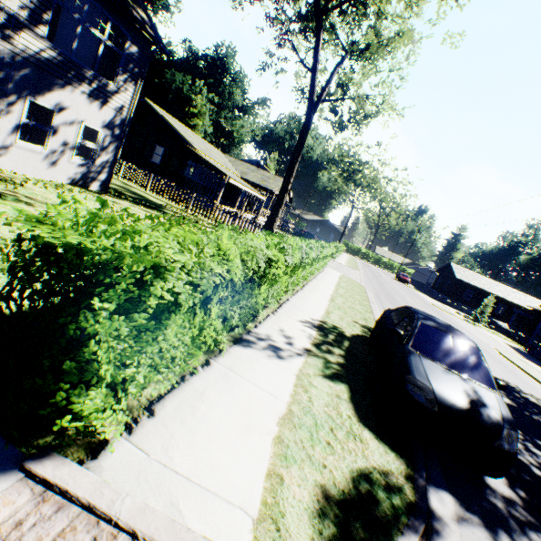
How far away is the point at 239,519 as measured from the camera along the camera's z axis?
7.52 ft

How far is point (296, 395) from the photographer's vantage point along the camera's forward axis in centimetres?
422

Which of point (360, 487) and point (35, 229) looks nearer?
point (35, 229)

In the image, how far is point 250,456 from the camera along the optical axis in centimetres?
290

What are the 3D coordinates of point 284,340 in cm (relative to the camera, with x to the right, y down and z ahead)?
(30, 142, 594)

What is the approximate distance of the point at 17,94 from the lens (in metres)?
9.33

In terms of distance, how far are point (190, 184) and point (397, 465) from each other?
86.6ft

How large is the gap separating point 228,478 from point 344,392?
2818 millimetres

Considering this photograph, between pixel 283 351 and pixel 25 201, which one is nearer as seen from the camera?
pixel 283 351

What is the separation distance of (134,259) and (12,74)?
37.7ft

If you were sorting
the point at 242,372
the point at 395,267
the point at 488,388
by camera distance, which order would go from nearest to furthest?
the point at 242,372 < the point at 488,388 < the point at 395,267

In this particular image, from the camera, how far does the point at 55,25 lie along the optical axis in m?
9.68

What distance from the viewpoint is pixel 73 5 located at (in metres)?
13.4

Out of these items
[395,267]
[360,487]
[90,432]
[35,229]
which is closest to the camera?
[35,229]

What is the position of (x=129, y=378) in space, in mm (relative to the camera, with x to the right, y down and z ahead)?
(-1225, 942, 2584)

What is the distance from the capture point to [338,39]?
1913 cm

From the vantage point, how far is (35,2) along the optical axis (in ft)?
28.6

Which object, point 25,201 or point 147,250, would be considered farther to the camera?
point 25,201

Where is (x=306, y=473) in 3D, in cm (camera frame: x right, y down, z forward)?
(37, 207, 298)

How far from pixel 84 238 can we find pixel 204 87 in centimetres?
7155

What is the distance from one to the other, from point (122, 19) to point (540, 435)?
61.5 ft

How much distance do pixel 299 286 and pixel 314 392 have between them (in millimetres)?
7110

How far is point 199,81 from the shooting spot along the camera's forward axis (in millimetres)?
61751
